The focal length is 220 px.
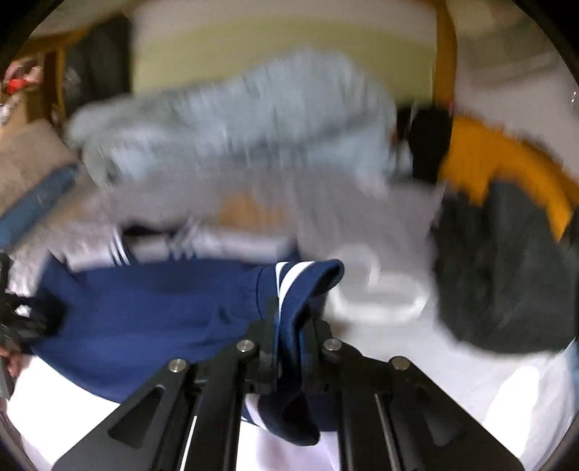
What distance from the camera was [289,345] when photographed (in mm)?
88

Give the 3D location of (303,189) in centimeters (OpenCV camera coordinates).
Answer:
(3.2, -12.0, 46.6)

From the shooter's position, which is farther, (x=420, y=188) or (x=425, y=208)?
(x=420, y=188)

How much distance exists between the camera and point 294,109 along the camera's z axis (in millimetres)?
468

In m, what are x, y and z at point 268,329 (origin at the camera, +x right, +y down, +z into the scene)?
(-0.008, 0.034, 0.086)

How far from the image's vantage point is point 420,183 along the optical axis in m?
0.499

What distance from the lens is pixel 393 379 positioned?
5.8 cm

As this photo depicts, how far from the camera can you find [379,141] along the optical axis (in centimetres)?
49.2

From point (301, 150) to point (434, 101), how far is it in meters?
0.796

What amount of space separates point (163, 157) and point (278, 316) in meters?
0.601

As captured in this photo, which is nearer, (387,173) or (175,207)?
(175,207)

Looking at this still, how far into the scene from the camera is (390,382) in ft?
0.192

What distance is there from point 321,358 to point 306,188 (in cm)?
42.7

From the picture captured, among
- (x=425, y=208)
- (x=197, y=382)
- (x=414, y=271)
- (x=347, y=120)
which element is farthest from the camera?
(x=347, y=120)

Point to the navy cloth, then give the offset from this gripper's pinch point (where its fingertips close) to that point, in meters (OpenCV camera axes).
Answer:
(145, 308), offset (-0.148, 0.029, 0.059)

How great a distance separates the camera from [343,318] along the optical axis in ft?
0.740

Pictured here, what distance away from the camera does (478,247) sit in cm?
16.3

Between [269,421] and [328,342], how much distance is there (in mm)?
54
